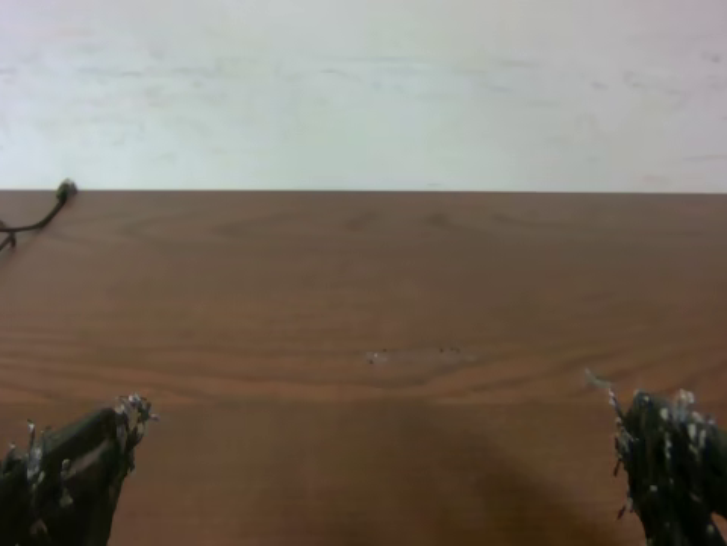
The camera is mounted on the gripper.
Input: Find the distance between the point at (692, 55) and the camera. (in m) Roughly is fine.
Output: 0.54
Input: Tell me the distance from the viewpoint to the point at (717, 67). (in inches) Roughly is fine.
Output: 21
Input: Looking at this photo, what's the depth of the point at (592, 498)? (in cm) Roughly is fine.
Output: 27
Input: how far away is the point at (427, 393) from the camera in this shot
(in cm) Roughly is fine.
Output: 33
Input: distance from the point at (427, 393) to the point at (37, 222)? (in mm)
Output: 470
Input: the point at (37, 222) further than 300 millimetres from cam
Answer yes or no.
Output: yes
